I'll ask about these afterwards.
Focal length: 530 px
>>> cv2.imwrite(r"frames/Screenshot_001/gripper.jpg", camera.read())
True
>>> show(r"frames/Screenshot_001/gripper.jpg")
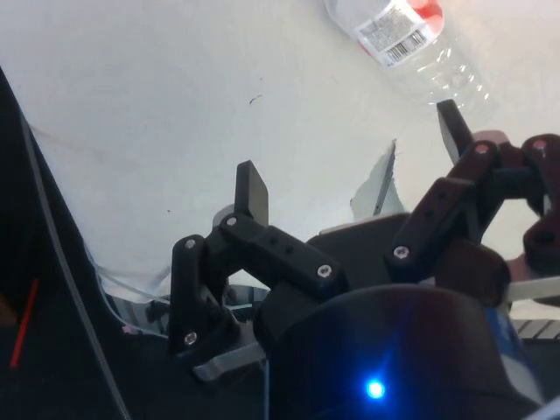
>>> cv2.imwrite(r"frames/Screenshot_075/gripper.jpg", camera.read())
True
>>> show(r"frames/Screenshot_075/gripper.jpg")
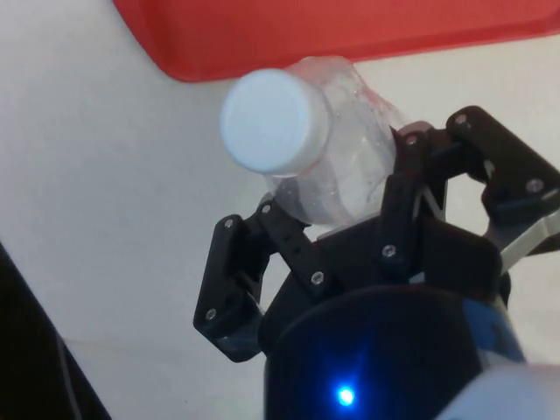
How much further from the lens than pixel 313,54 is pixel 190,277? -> By about 16.7 cm.
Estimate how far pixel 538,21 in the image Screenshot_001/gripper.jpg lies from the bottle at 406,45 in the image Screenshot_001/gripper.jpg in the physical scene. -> I get 13.9 cm.
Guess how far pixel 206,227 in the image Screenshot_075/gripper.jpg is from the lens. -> 57.3 cm.
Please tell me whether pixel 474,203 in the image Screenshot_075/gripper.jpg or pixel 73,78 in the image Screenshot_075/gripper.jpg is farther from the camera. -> Pixel 474,203 in the image Screenshot_075/gripper.jpg is the farther one.
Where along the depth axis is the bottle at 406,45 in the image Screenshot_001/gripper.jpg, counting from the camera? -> It's 39.2 cm away.
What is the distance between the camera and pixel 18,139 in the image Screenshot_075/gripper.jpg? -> Its depth is about 50.1 cm.
